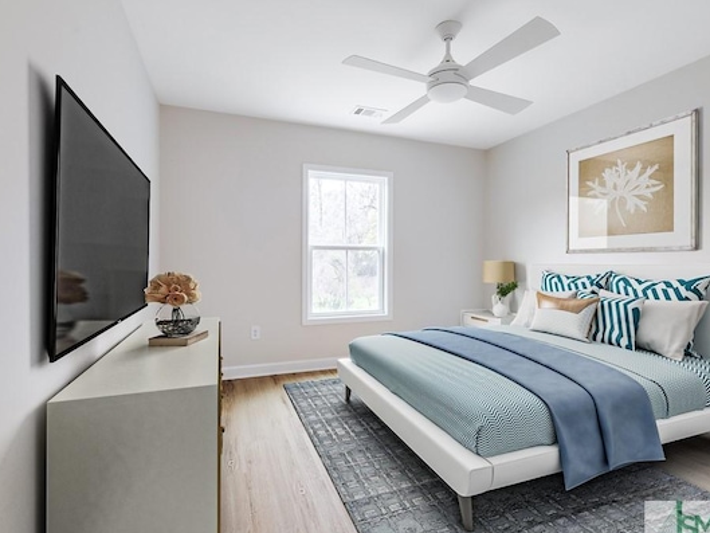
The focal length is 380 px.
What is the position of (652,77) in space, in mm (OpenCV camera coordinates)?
(2281, -1447, 2949)

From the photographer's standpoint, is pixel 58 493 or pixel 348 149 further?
pixel 348 149

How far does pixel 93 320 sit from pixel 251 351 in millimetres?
2445

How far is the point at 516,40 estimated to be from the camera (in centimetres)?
191

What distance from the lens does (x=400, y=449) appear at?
230 centimetres

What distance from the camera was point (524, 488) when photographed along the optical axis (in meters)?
1.89

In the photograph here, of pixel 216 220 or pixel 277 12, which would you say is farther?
pixel 216 220

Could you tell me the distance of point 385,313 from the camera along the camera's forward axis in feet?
14.3

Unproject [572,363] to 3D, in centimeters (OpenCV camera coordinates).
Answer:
(122, 54, 213)

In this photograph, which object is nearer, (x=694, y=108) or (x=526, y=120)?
(x=694, y=108)

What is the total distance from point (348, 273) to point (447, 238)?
1353 millimetres

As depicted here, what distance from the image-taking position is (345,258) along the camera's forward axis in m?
4.24

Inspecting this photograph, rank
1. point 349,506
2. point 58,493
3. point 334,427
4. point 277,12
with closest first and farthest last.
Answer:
point 58,493
point 349,506
point 277,12
point 334,427

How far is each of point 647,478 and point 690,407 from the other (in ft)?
1.51

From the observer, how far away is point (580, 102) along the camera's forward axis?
11.2 feet

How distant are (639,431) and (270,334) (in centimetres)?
302

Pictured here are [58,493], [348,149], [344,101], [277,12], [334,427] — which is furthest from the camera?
[348,149]

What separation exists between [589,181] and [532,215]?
736 millimetres

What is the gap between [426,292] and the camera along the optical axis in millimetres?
4567

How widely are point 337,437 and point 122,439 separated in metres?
1.56

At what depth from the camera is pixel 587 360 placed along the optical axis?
2.19m

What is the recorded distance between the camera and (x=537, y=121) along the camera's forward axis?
388 centimetres

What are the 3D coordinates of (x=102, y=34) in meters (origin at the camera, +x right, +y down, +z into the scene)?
(-1.18, -1.08, 1.78)
